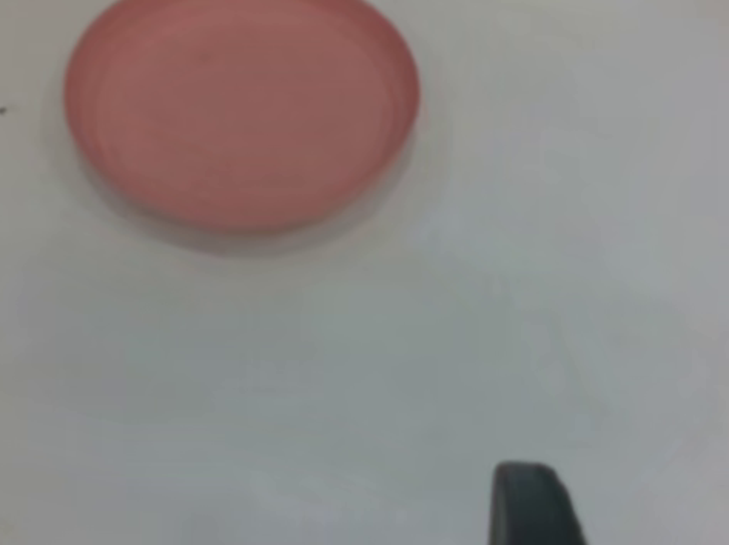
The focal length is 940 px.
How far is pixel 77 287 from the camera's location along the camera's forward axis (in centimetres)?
48.3

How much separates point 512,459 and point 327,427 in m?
0.091

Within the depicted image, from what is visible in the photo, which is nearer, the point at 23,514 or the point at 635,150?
the point at 23,514

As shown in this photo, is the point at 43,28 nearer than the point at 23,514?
No

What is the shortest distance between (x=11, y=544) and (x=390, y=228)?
0.832 feet

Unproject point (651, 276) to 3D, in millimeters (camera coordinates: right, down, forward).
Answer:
(157, 2, 529)

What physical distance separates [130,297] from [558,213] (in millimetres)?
246

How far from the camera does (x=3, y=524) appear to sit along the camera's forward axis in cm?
41.4

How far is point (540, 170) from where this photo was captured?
1.841 ft

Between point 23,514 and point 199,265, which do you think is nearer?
point 23,514

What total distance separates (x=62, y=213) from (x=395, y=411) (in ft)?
0.691

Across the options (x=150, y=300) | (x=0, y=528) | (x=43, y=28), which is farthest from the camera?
(x=43, y=28)

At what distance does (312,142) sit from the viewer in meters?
0.546

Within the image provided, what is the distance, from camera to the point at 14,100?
0.542 meters

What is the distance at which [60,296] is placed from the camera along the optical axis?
0.479 meters

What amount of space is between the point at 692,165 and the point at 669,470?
20.0 centimetres

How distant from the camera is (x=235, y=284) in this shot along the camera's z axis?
0.496 metres

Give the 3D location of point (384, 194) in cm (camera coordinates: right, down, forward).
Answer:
(1.1, -4.5, 53.8)

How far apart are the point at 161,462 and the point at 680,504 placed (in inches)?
9.78

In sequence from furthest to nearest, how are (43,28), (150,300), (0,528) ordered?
1. (43,28)
2. (150,300)
3. (0,528)

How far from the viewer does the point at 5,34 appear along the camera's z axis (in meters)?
0.568

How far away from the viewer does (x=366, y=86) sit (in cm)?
57.4

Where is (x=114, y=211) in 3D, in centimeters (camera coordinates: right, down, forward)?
(-13.7, -3.4, 51.1)
